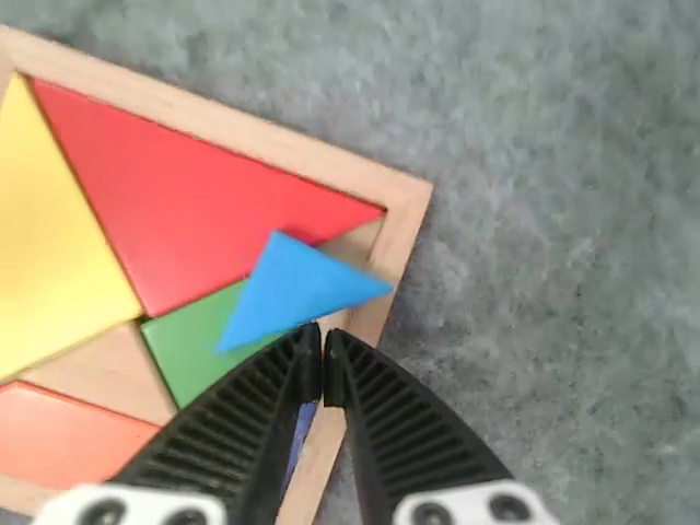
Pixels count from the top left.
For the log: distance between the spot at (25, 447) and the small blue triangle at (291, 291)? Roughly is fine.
Somewhere around 9 cm.
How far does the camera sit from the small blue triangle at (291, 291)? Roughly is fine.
Maybe 13 cm.
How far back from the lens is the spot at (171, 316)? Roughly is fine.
About 13 cm from the camera.
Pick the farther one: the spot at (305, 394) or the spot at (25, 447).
That would be the spot at (25, 447).
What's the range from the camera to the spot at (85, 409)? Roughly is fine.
14 cm, roughly.
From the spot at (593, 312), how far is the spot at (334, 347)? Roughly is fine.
About 9 cm.
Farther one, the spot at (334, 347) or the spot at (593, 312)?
It's the spot at (593, 312).
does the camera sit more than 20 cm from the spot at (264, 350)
No
